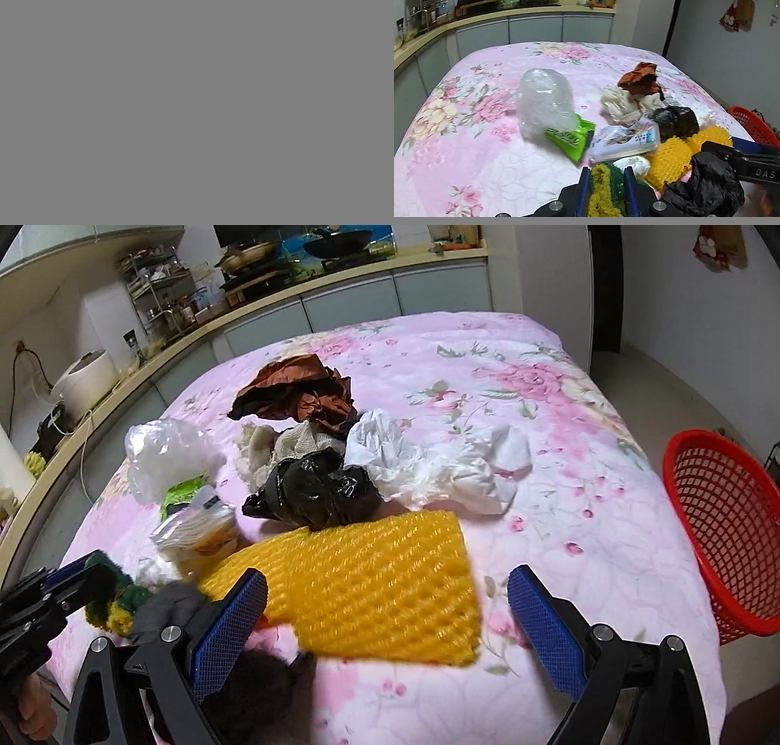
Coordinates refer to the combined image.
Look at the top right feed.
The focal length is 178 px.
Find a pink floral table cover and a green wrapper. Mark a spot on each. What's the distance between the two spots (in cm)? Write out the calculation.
Pink floral table cover: pixel (462, 168), depth ≈ 15.0 cm
Green wrapper: pixel (571, 140), depth ≈ 18.6 cm
Gap across the image ≈ 13.2 cm
Depth gap = 18.6 − 15.0 = 3.6 cm
Total distance = √(gap across the image² + depth gap²) = √(13.2² + 3.6²) = 13.7 cm
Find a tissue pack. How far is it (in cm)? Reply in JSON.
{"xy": [629, 140], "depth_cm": 16.7}
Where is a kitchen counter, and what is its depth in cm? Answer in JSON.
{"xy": [490, 16], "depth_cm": 74.6}
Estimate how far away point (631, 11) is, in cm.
96.1
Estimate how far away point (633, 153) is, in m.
0.164
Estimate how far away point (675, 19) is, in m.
2.036
